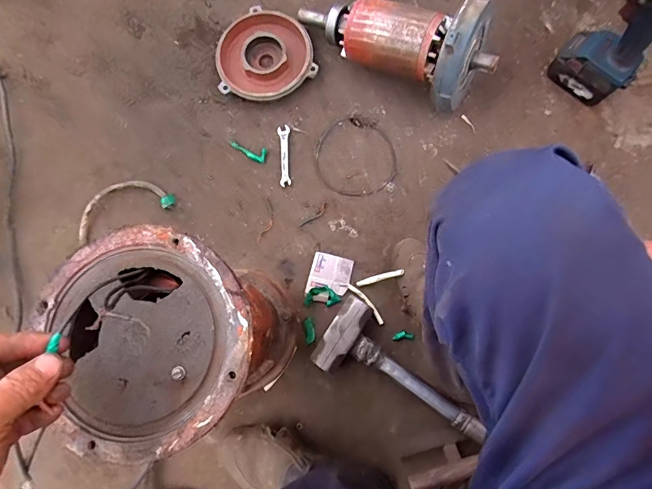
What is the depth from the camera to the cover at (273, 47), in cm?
76.2
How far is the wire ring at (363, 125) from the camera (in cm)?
74.0
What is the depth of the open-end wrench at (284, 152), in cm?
74.4
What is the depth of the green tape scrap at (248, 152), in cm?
74.8
